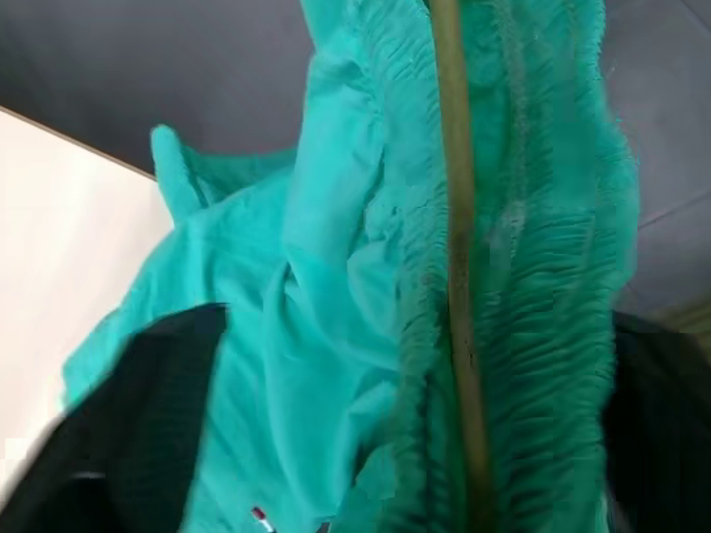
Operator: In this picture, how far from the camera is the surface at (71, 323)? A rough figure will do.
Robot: 12in
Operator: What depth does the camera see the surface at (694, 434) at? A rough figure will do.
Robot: 3in
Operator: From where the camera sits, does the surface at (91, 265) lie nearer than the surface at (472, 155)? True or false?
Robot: false
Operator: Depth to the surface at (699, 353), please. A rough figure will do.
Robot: 3in
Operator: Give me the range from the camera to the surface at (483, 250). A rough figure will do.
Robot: 3in
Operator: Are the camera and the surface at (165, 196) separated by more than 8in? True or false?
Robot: true
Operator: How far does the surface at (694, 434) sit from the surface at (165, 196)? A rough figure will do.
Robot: 10in
